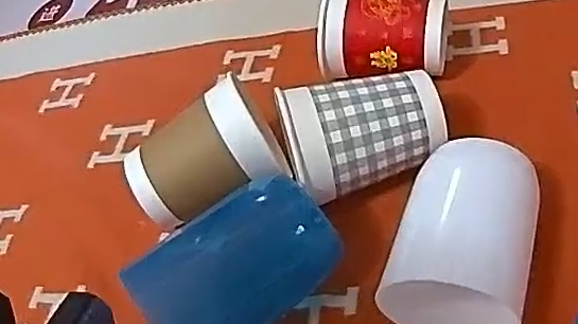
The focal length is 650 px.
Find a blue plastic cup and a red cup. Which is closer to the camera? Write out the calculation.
Blue plastic cup: at (233, 286), depth ≈ 31.3 cm
Red cup: at (382, 27), depth ≈ 42.0 cm
Comparison: 31.3 < 42.0
Closer: blue plastic cup
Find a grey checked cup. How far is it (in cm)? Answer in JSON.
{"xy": [364, 132], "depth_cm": 35.5}
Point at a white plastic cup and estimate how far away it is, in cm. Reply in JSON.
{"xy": [461, 244], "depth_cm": 28.8}
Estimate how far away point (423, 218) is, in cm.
30.8
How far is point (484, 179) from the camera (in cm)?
31.4
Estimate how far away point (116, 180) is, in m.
0.46
